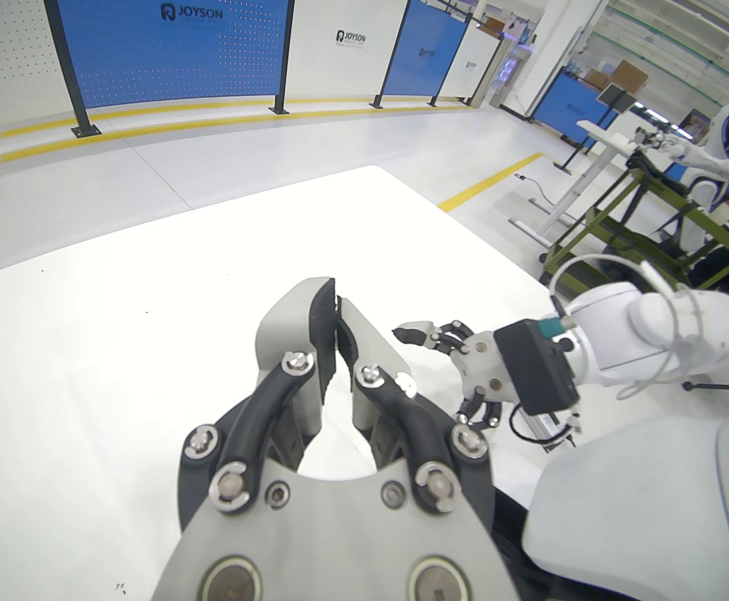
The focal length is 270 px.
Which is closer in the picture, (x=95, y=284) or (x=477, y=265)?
(x=95, y=284)

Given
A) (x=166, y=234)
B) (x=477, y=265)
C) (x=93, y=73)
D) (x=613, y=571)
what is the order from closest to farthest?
(x=613, y=571) < (x=166, y=234) < (x=477, y=265) < (x=93, y=73)

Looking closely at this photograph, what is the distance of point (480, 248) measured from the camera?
0.66 metres

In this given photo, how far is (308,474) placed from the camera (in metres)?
0.28

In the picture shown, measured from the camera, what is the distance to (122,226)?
116.0 centimetres

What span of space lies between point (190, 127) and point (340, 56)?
1.58 meters

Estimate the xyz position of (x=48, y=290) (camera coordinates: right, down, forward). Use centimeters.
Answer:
(-38.1, -1.7, 32.2)

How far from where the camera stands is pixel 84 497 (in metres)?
0.22

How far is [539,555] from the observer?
0.812 feet

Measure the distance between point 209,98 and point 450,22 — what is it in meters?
3.01

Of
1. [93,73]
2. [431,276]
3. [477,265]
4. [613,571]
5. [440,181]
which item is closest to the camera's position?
[613,571]

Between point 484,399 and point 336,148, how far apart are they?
2.29m

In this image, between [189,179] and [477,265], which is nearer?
[477,265]

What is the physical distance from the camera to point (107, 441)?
0.825 feet

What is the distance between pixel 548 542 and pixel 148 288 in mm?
548

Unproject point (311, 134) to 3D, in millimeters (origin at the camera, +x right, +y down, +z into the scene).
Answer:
(-274, -1361, 2144)

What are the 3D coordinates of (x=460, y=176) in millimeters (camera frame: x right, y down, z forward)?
(1055, -1168, 2457)

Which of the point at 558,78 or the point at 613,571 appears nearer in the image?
the point at 613,571

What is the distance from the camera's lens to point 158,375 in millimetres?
302

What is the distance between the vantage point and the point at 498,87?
4.53m

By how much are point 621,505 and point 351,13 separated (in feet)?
10.59

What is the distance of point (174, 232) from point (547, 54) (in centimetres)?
656.3

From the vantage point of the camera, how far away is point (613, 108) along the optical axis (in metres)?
3.03
